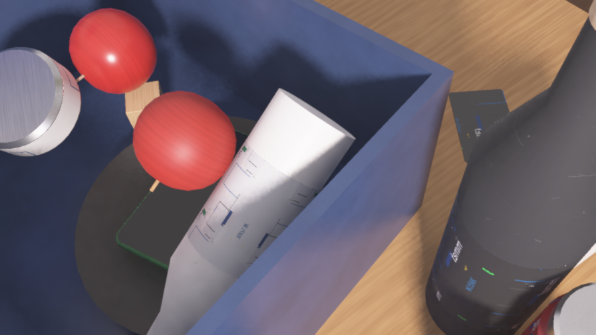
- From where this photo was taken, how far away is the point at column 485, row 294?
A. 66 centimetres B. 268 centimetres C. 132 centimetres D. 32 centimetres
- D.
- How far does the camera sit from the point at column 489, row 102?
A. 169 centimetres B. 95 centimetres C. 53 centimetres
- C.
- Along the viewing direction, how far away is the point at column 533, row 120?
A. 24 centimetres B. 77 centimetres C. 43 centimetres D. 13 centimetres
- A.
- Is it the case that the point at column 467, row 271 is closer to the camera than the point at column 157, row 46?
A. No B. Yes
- B.
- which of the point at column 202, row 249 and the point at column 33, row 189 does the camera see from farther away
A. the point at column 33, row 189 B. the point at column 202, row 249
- A.
